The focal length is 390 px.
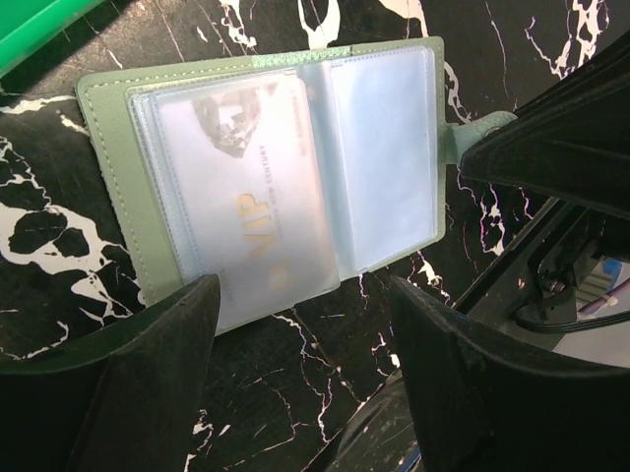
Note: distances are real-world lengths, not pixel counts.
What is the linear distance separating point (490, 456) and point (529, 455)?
0.01 meters

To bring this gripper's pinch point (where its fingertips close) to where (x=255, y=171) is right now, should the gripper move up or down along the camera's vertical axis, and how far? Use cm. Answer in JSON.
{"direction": "up", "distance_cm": 4.4}

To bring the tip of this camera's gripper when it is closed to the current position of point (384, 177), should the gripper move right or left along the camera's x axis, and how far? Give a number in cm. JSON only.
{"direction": "right", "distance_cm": 3.7}

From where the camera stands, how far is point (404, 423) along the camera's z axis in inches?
10.21

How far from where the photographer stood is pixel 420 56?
173 mm

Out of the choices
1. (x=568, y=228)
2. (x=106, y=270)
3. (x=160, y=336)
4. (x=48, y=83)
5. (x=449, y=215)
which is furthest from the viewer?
(x=568, y=228)

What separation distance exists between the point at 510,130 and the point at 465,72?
0.194ft

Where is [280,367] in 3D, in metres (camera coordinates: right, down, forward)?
(-0.013, 0.062, 0.187)

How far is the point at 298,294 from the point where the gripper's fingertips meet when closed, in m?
0.03

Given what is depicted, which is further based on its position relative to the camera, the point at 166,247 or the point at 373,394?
the point at 373,394

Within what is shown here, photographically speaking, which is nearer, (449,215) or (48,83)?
(48,83)

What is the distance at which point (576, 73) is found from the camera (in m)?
0.15

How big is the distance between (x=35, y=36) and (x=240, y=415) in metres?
0.16

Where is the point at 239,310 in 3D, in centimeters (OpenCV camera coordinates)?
(-2.8, 2.9, 16.0)

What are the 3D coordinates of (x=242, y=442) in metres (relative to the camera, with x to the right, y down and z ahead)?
(-0.032, 0.099, 0.186)

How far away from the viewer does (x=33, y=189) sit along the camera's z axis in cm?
11.8

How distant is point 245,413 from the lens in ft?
0.60

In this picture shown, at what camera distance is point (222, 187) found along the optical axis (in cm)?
14.1

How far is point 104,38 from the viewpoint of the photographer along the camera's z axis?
11.8cm

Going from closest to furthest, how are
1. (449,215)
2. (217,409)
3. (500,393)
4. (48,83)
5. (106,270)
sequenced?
(500,393) < (48,83) < (106,270) < (217,409) < (449,215)

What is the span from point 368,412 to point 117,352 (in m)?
0.20

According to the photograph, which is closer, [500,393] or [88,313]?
[500,393]

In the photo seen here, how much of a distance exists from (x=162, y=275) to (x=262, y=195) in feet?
0.16

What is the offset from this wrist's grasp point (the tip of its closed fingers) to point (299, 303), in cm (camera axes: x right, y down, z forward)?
(-0.2, 1.2, 3.4)

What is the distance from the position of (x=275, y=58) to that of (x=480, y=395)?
0.13 metres

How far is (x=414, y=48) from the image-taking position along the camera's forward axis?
17.1cm

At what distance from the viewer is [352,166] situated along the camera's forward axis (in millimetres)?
167
